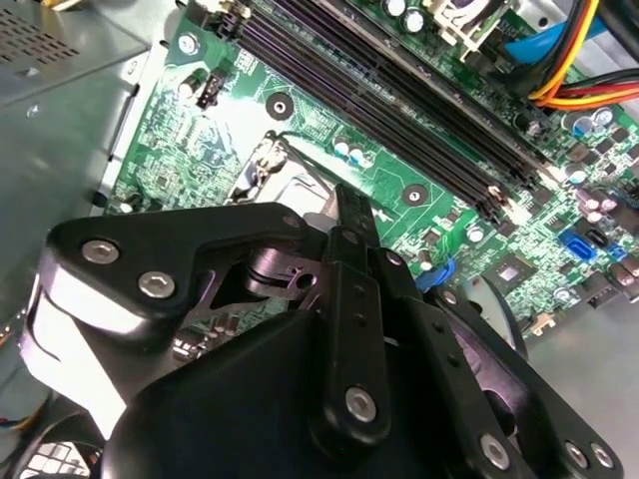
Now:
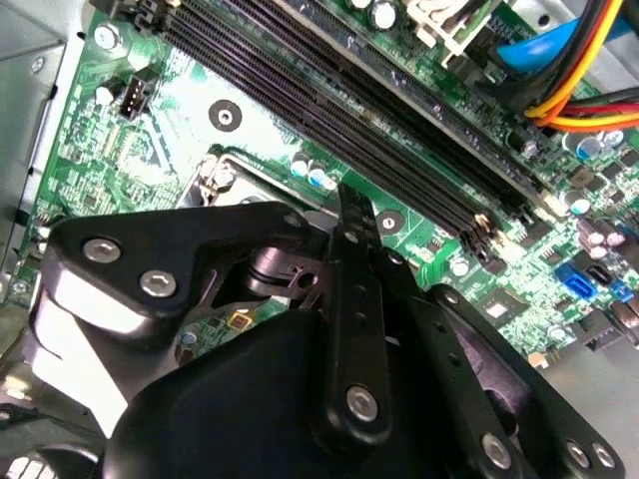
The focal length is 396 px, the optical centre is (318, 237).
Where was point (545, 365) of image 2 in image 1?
[552, 324]
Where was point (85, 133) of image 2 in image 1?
[162, 123]
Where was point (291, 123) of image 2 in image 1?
[335, 110]
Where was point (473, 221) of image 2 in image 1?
[487, 191]
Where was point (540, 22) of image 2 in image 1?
[540, 23]
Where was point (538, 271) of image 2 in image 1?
[544, 238]
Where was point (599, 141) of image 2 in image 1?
[592, 120]
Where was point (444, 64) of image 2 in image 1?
[462, 59]
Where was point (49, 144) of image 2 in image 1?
[131, 133]
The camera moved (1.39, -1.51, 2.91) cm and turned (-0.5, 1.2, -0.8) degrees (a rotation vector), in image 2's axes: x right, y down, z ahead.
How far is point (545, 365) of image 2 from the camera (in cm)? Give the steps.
Match in image 1: (552, 324)
Lens distortion: small
Corrected for the turn = (552, 324) rotated by (0.5, -1.2, 0.8) degrees = (539, 323)
Parallax in y = 323 - 365 = -42 px
Pixels from centre = 323 - 237 = 86 px
Depth = (focal length * move down - pixels from centre * move ahead) / parallax = (396 * (-1.51) - 86 * 2.91) / (-42) = (-597.96 - 250.26) / (-42) = -848.22 / (-42) = 20.2 cm
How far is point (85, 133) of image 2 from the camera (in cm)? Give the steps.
Match in image 1: (162, 123)
Lens distortion: small
Corrected for the turn = (162, 123) rotated by (0.5, -1.2, 0.8) degrees = (154, 116)
Parallax in x = 154 - 85 = 69 px
Pixels from centre = 154 - 318 = -164 px
Depth = (focal length * move right - pixels from centre * move ahead) / parallax = (396 * 1.39 - (-164) * 2.91) / 69 = (550.44 - (-477.24)) / 69 = 1027.68 / 69 = 14.9 cm
